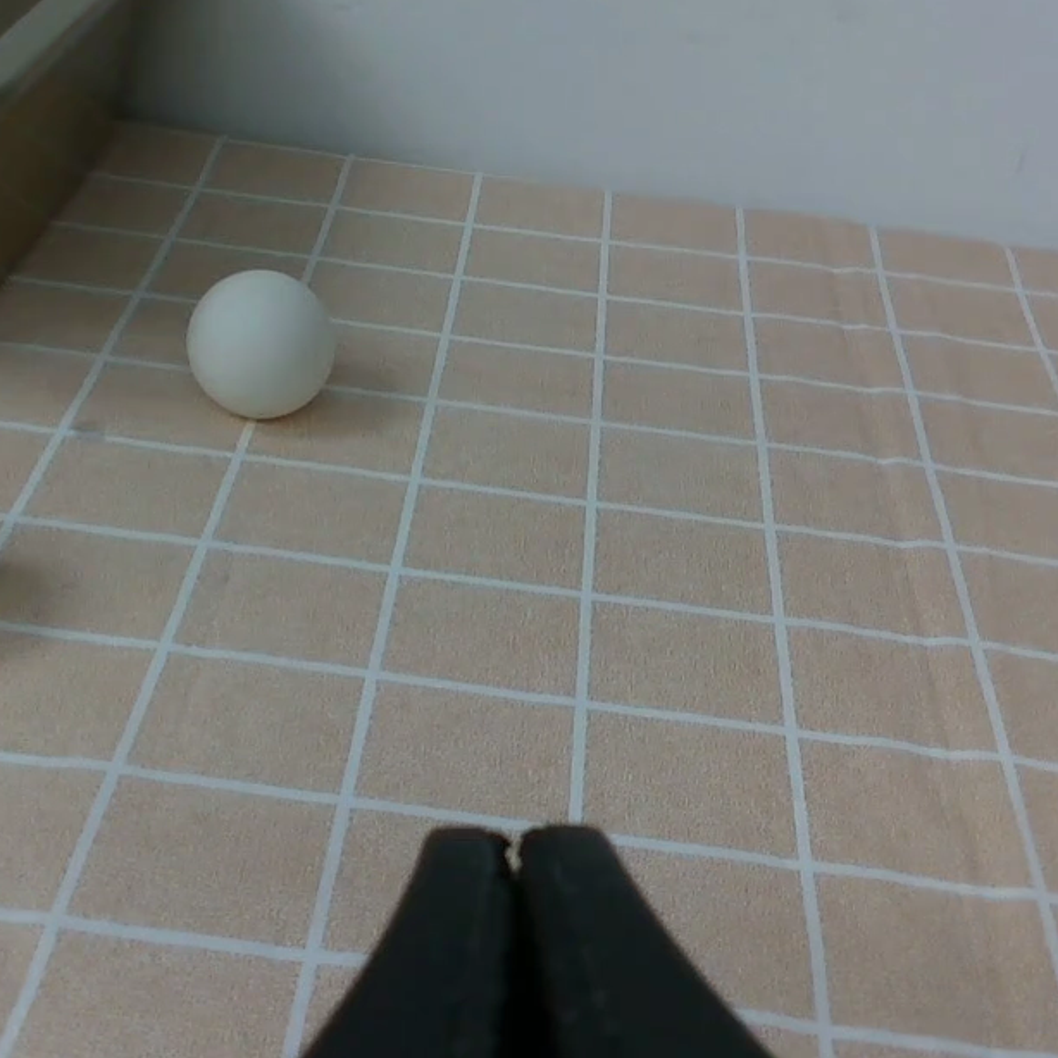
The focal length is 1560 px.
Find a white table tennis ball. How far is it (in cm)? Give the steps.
Location: (264, 335)
Edge pixels: (186, 344), (335, 344)
Apparent span = 335 - 186 = 149 px
Physical span ≈ 4.0 cm
Distance from the camera = focal length · physical span / apparent span = 1560 · 4.0 / 149 = 41.9 cm
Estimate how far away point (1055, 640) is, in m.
0.391
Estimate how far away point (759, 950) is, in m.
0.304
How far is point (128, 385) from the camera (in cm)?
44.4
